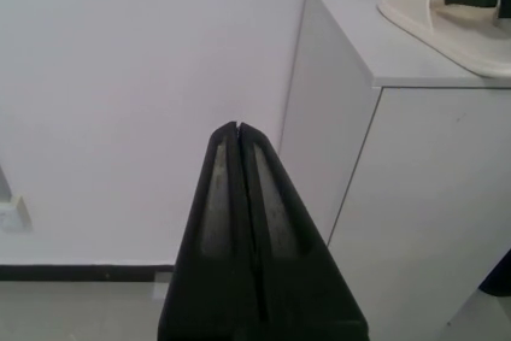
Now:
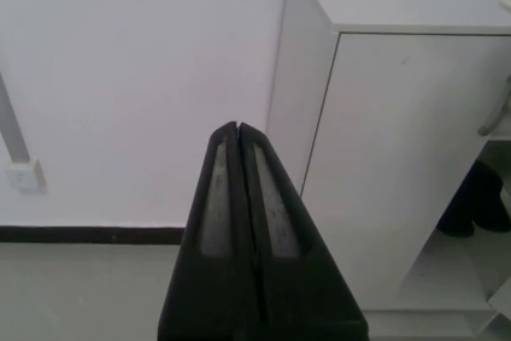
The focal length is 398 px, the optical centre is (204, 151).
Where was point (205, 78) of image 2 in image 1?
[207, 112]
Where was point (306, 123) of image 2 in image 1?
[330, 181]
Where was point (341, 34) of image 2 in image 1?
[384, 88]
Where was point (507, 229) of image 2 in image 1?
out of view
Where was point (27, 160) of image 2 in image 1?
[9, 199]
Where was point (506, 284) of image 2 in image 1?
out of view
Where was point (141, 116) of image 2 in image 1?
[135, 152]
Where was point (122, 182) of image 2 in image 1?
[115, 220]
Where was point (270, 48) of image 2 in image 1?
[281, 79]
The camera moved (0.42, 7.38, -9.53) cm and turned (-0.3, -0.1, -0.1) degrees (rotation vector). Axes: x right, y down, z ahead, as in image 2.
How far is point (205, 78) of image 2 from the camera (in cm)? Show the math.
Same point in image 1: (207, 112)
Lens distortion: small
With the camera's turn undone = (207, 112) rotated by (0.3, 0.1, 0.1) degrees = (208, 110)
Shift in y = 110 − 78 = 32 px
Pixels from centre = 110 − 151 = -41 px
Depth = (focal length × move down − pixels from centre × move ahead) / shift = (398 × 7.38 − (-41) × (-9.53)) / 32 = (2937.24 − 390.73) / 32 = 2546.51 / 32 = 79.6 cm
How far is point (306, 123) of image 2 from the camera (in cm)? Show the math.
Same point in image 1: (330, 181)
Lens distortion: small
With the camera's turn undone = (330, 181) rotated by (0.3, 0.1, 0.1) degrees = (331, 179)
Shift in y = 179 − 123 = 56 px
Pixels from centre = 179 − 151 = 28 px
Depth = (focal length × move down − pixels from centre × move ahead) / shift = (398 × 7.38 − 28 × (-9.53)) / 56 = (2937.24 − (-266.84)) / 56 = 3204.08 / 56 = 57.2 cm
